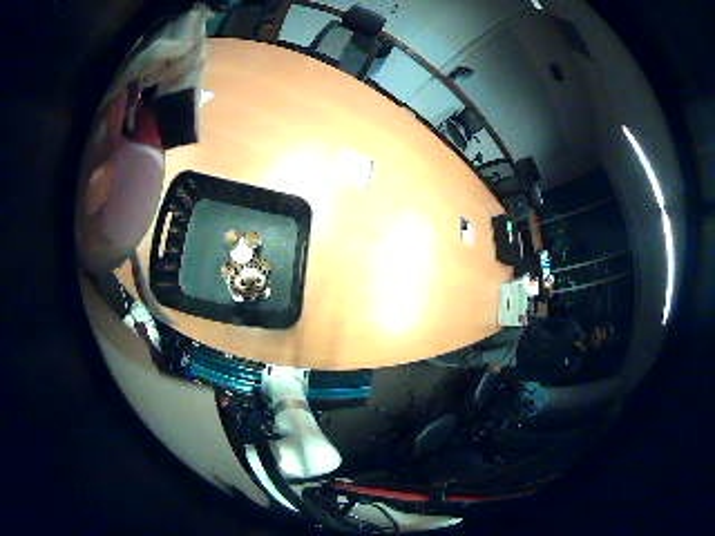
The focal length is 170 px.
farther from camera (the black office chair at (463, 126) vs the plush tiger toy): the black office chair
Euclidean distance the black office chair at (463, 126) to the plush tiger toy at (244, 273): 313.5 cm
